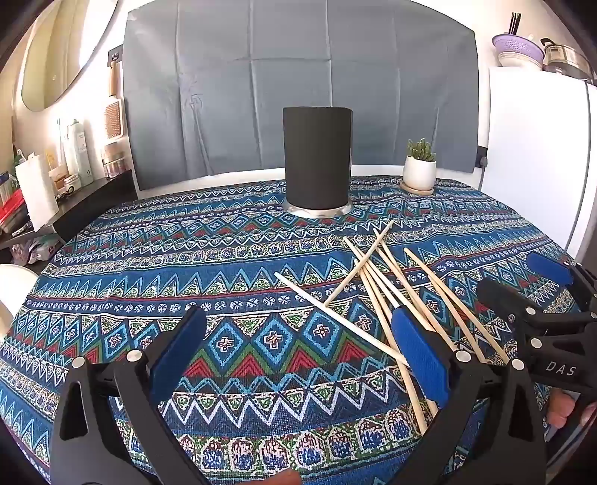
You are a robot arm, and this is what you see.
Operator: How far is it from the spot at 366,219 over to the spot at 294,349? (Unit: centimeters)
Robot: 23.9
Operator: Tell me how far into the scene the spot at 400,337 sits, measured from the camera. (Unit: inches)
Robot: 3.8
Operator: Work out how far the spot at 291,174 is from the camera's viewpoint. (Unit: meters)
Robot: 0.337
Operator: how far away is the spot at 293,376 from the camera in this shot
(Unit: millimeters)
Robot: 136
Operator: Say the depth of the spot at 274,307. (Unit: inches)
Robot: 7.6
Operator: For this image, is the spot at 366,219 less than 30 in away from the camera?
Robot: yes
